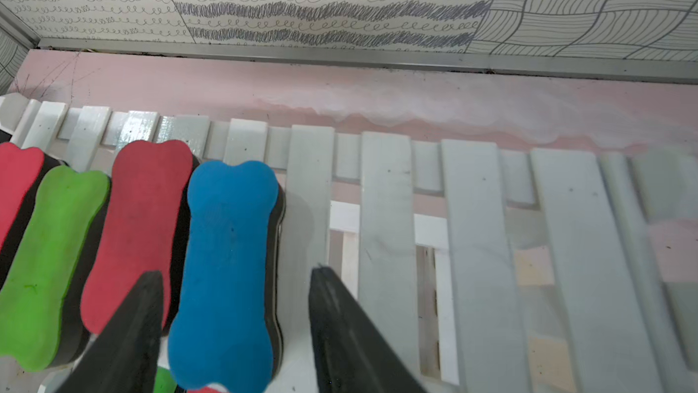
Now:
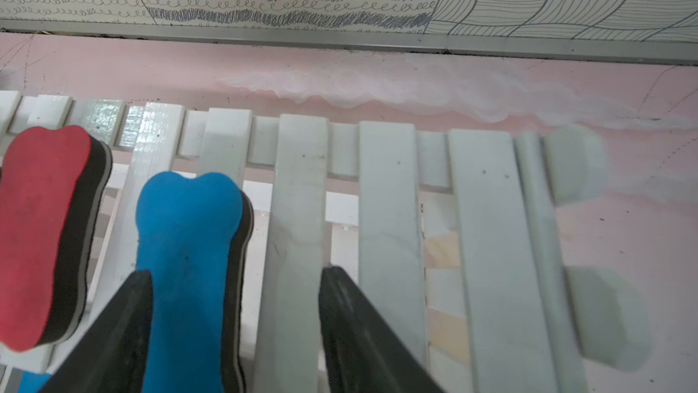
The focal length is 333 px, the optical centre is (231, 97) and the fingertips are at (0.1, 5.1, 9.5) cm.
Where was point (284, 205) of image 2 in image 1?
[374, 216]
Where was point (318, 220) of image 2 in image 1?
[409, 231]
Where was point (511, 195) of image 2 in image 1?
[601, 212]
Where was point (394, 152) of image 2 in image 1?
[479, 169]
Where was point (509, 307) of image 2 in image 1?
[608, 321]
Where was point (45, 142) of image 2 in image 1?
[150, 154]
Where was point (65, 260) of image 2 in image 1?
[177, 261]
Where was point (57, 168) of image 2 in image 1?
[163, 178]
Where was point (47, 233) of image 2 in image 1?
[159, 236]
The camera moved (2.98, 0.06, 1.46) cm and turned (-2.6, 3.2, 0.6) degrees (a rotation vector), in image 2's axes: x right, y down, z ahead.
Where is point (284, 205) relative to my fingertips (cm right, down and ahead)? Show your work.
In image 1: (374, 216)
Lens distortion: small
Corrected for the turn = (374, 216) rotated by (2.6, -3.2, -0.6) degrees = (352, 195)
Shift in x = 352 - 284 = 68 px
Pixels from centre = 352 - 231 = 121 px
Depth = (focal length * move right - pixels from centre * move ahead) / shift = (333 * 2.98 - 121 * 1.46) / 68 = (992.34 - 176.66) / 68 = 815.68 / 68 = 12.0 cm
Right of the camera ~ 1.9 cm
Down from the camera ~ 3.6 cm
From the fingertips = (right, down, depth) - fingertips = (1.9, 3.6, 12.0) - (0.1, 5.1, 9.5) = (1.8, -1.5, 2.5) cm
Would the fingertips close on that exact spot? no
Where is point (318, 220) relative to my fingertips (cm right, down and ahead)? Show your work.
In image 1: (409, 231)
Lens distortion: small
Corrected for the turn = (409, 231) rotated by (2.6, -3.2, -0.6) degrees = (384, 209)
Shift in x = 384 - 318 = 66 px
Pixels from centre = 384 - 231 = 153 px
Depth = (focal length * move right - pixels from centre * move ahead) / shift = (333 * 2.98 - 153 * 1.46) / 66 = (992.34 - 223.38) / 66 = 768.96 / 66 = 11.7 cm
Right of the camera ~ 3.1 cm
Down from the camera ~ 4.0 cm
From the fingertips = (right, down, depth) - fingertips = (3.1, 4.0, 11.7) - (0.1, 5.1, 9.5) = (3.0, -1.1, 2.2) cm
Would the fingertips close on that exact spot? no
